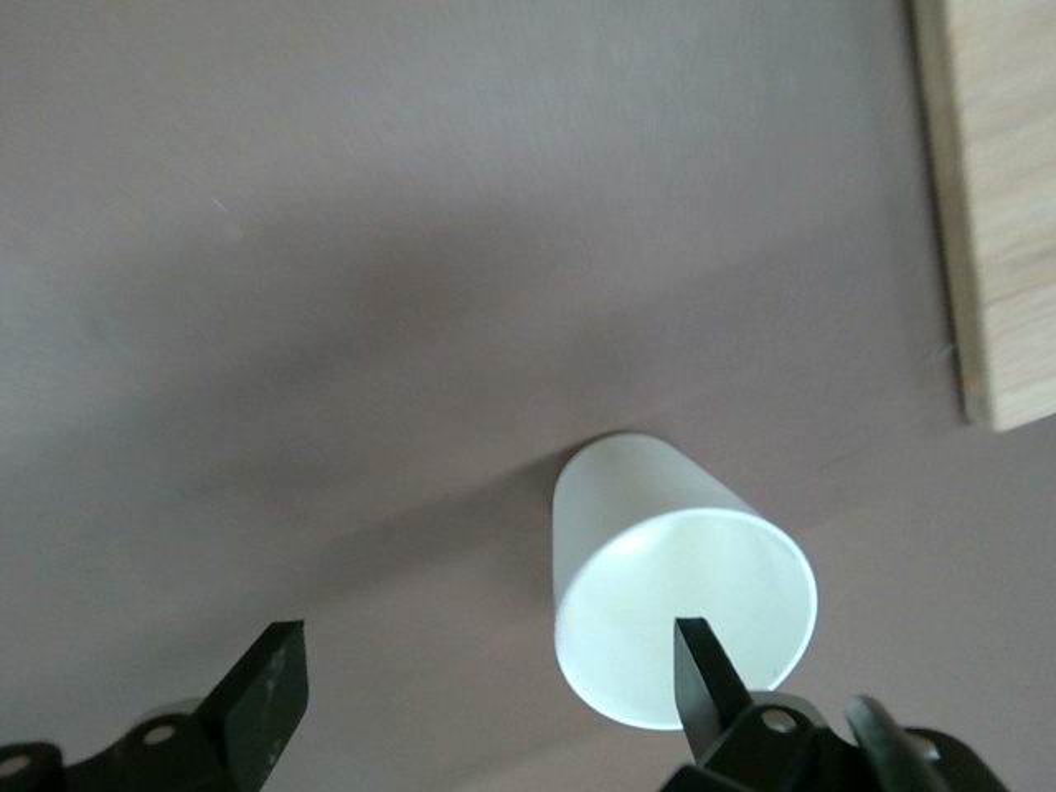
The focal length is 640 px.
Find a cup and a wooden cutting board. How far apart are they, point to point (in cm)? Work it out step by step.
Cup: at (657, 545), depth ≈ 25.6 cm
Wooden cutting board: at (984, 50), depth ≈ 21.3 cm
Gap in the image plane ≈ 20.3 cm
Depth gap = 25.6 - 21.3 = 4.3 cm
Straight-line distance = sqrt(gap in the image plane^2 + depth gap^2) = sqrt(20.3^2 + 4.3^2) = 20.8 cm
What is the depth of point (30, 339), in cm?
21.9
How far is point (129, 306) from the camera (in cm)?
21.9
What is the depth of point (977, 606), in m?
0.297
